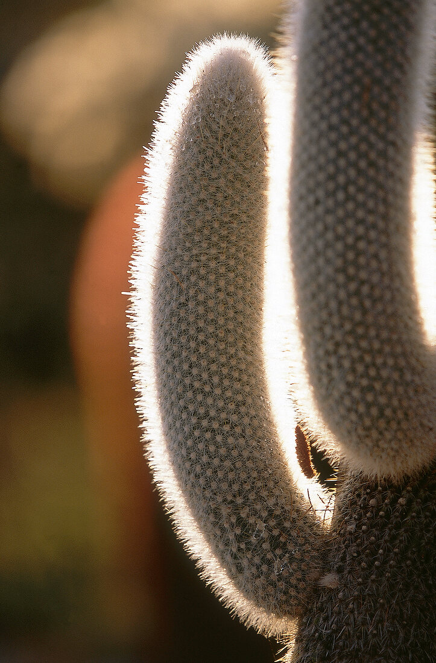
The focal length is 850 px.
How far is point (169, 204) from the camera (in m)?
0.341
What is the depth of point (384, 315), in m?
0.302
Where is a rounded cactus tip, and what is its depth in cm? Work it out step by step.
Pixel: (216, 337)
Endpoints: (197, 50), (252, 625)
Apparent size = √((252 - 197)² + (625 - 50)²) = 578 px
Real size ≈ 23.0 cm
Distance from the camera = focal length · real size / apparent size = 850 · 23.0 / 578 = 33.8 cm
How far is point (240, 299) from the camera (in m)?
0.336
